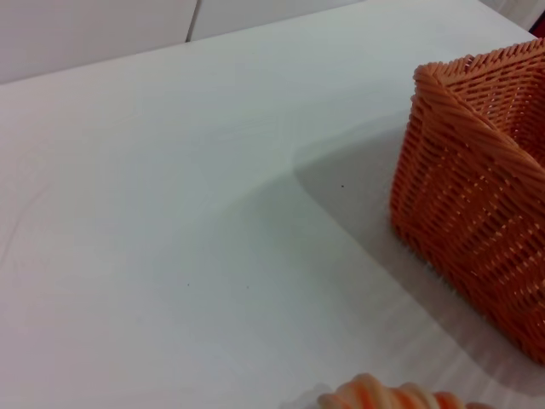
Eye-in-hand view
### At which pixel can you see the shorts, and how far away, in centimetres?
I can't see the shorts here.

